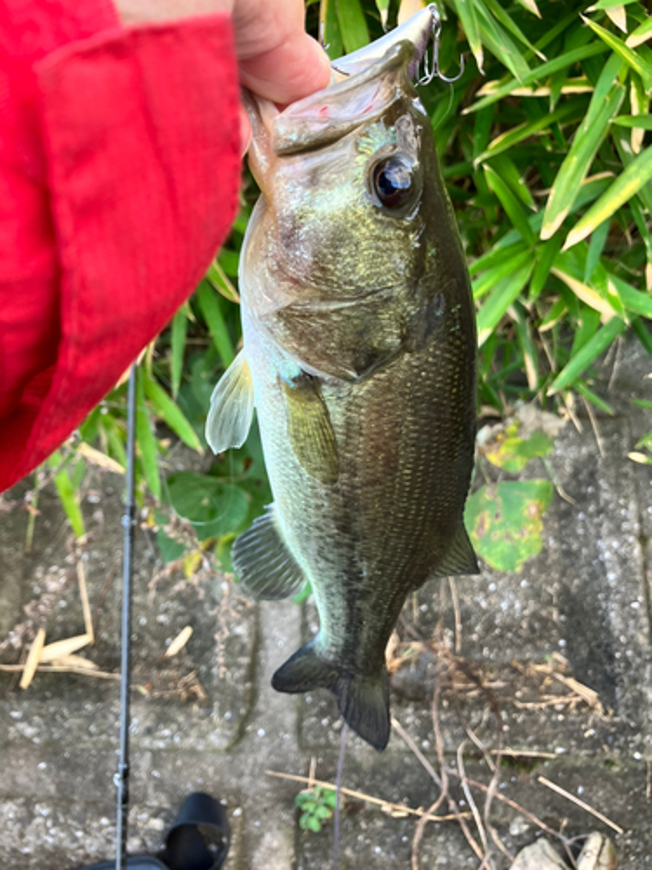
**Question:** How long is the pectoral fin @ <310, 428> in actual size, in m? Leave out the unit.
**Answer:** 0.048

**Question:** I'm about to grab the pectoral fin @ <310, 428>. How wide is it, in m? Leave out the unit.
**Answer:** 0.019

